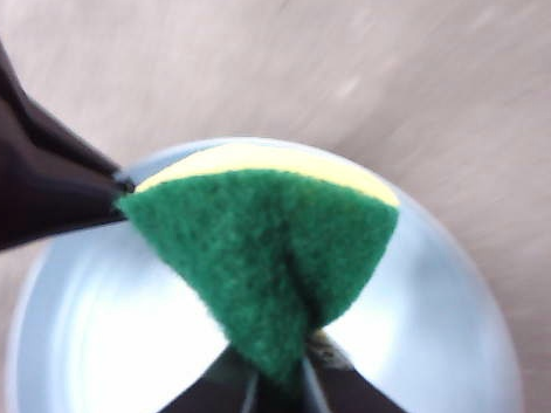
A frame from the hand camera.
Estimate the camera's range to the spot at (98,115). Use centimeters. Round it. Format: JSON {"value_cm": 47}
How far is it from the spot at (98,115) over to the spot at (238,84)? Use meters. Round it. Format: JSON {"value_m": 0.13}
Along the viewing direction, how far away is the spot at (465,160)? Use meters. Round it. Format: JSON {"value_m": 0.37}
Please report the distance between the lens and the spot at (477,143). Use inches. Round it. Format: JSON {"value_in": 15}
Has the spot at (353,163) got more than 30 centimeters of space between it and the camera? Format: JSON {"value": true}
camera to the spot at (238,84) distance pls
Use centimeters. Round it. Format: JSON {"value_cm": 46}
